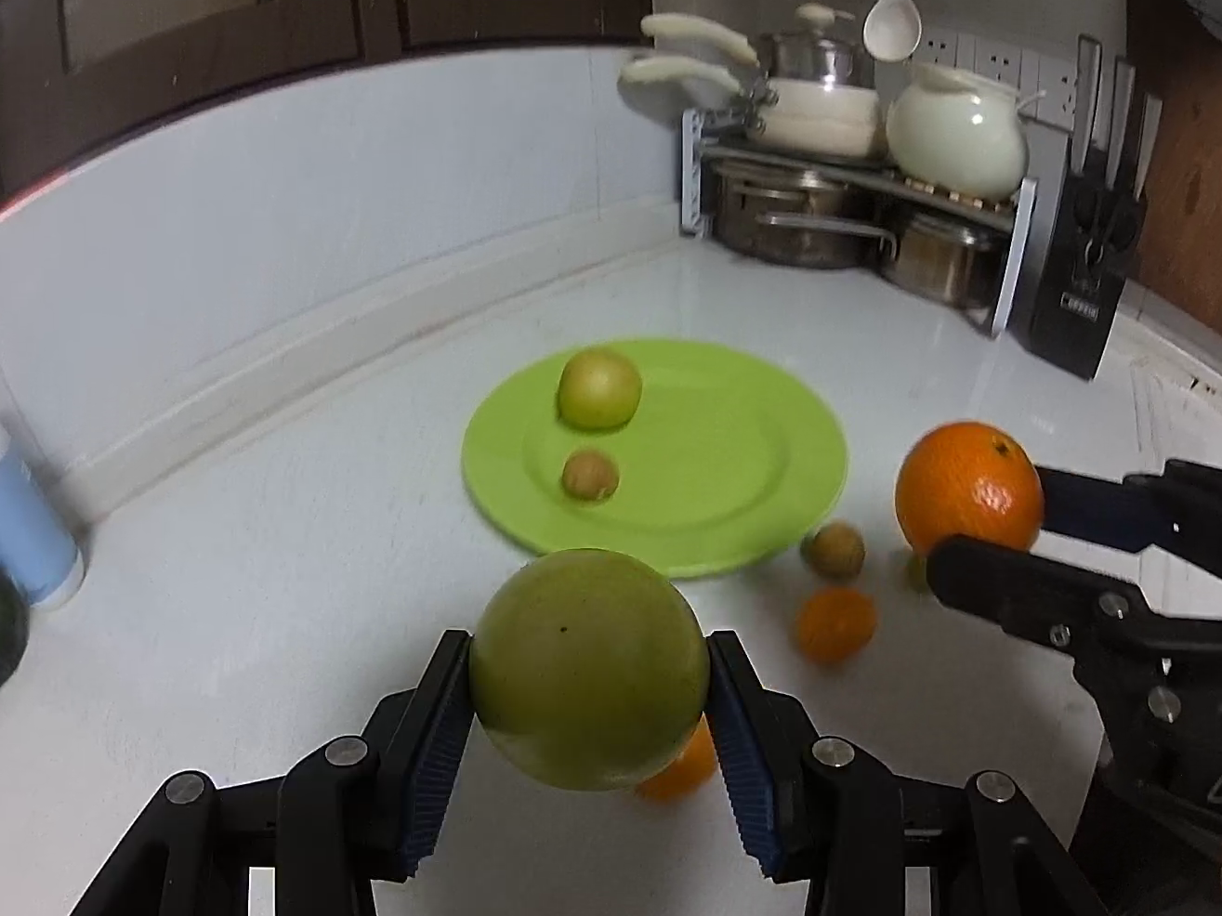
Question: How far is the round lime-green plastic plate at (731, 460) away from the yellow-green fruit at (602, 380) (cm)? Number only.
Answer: 8.6

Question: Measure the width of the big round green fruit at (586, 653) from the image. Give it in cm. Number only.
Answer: 4.3

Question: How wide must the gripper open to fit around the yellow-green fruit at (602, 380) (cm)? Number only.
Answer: 4.8

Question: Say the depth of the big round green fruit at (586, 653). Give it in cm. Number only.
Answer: 9.0

